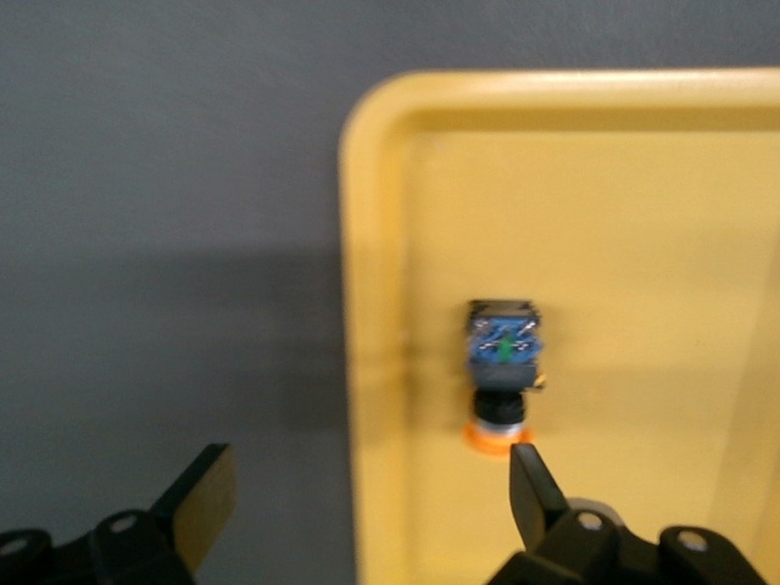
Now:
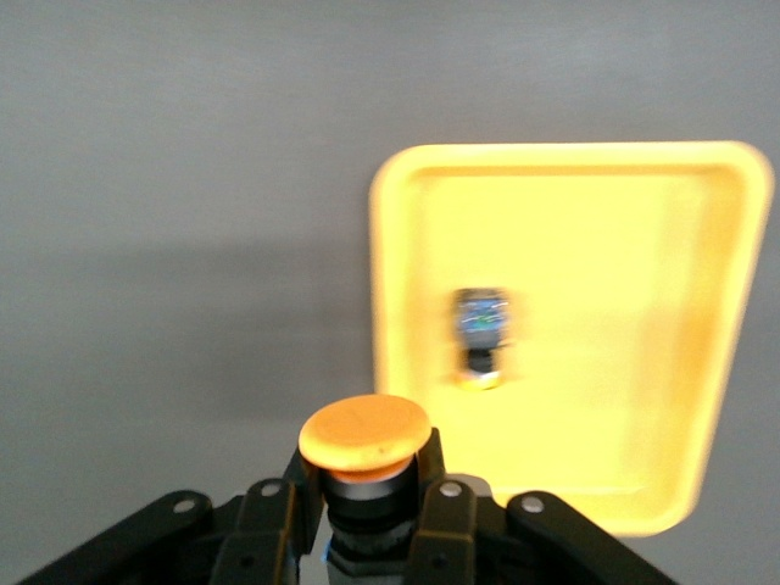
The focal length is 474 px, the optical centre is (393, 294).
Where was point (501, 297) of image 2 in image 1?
[536, 314]
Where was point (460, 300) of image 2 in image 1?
[473, 316]
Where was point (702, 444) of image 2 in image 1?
out of view
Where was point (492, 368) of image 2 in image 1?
[524, 418]
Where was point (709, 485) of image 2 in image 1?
out of view
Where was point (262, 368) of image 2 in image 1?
[197, 412]
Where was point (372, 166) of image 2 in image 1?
[340, 117]
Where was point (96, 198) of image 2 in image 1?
out of view
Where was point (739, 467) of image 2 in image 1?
out of view
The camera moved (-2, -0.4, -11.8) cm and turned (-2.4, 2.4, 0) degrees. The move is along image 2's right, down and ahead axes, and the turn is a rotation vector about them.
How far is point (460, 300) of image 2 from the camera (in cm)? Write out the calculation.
Same point in image 1: (473, 316)
Lens distortion: small
Corrected for the turn = (473, 316) rotated by (2.4, -2.4, 0) degrees = (453, 296)
Disparity in x = 453 - 460 = -7 px, too small to triangulate
Estimated depth ≈ 35.8 cm
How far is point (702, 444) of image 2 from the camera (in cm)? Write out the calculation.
Same point in image 1: out of view, so can't triangulate
Estimated depth ≈ 38.0 cm
